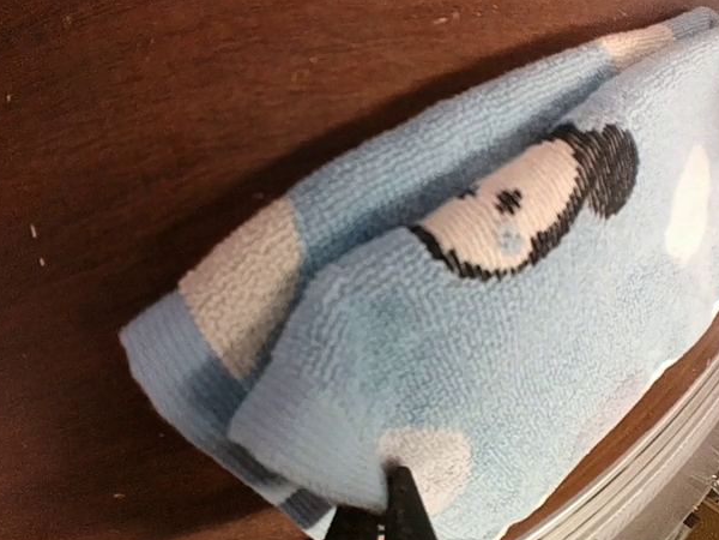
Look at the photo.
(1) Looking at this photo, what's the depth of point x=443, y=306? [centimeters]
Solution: It's roughly 7.6 centimeters from the lens.
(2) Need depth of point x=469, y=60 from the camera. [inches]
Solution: 3.1 inches from the camera.
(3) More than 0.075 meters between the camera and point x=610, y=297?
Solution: Yes
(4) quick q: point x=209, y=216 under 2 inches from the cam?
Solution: No
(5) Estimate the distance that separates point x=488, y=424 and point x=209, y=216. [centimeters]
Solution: Best guess: 8.5 centimeters.
